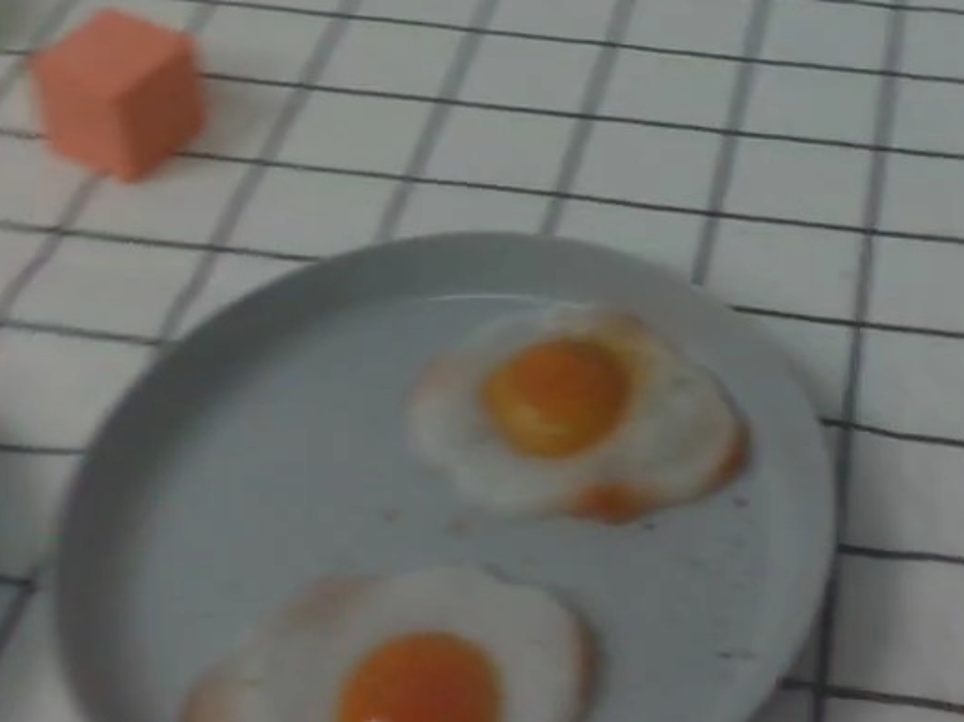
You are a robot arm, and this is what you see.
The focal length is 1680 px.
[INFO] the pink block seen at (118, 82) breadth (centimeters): 5.7
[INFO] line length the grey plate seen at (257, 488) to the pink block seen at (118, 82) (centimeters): 15.0
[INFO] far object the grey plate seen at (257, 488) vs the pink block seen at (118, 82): pink block
